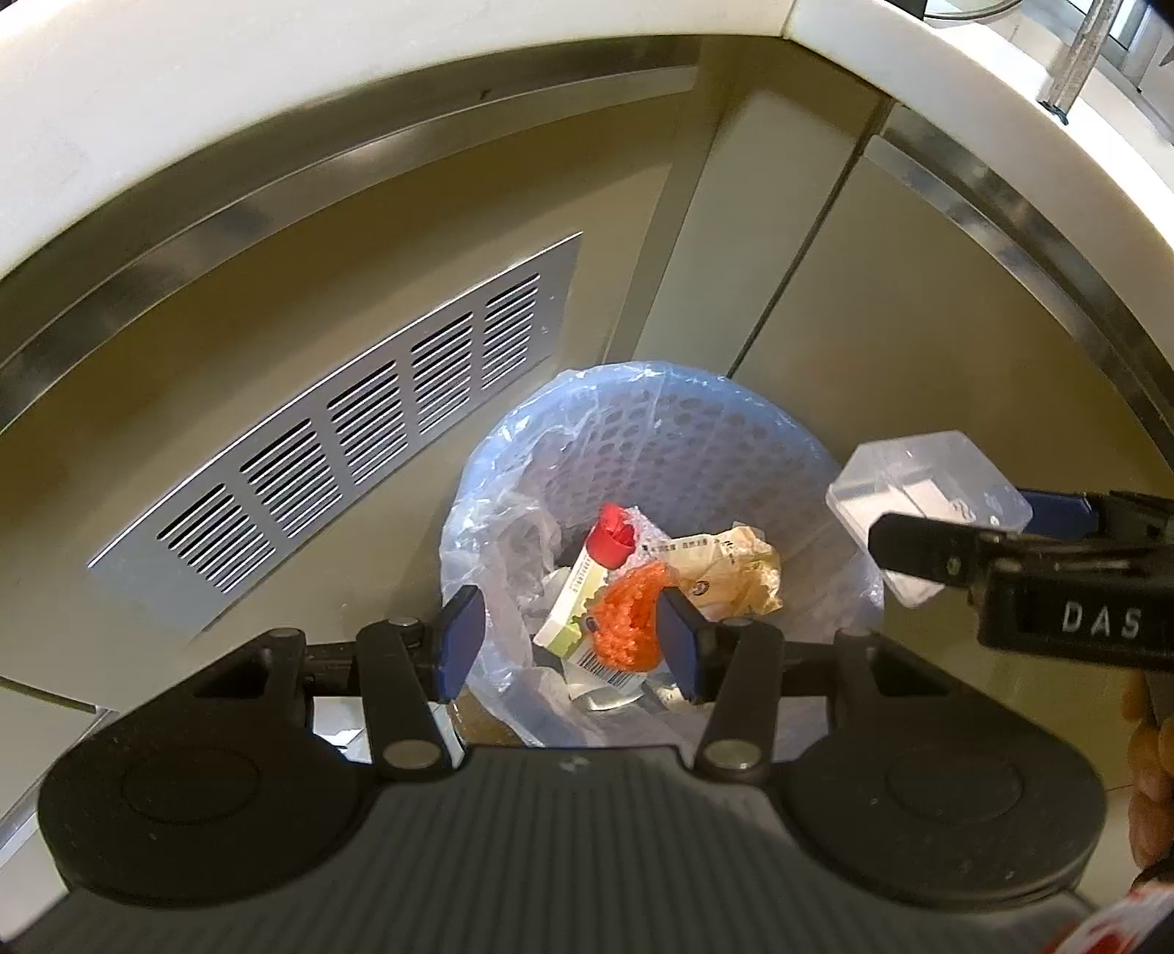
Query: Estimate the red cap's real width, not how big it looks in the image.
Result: The width across the red cap works out to 3.3 cm.
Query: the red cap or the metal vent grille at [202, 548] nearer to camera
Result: Of the two, the red cap and the metal vent grille at [202, 548], the one nearest the camera is the metal vent grille.
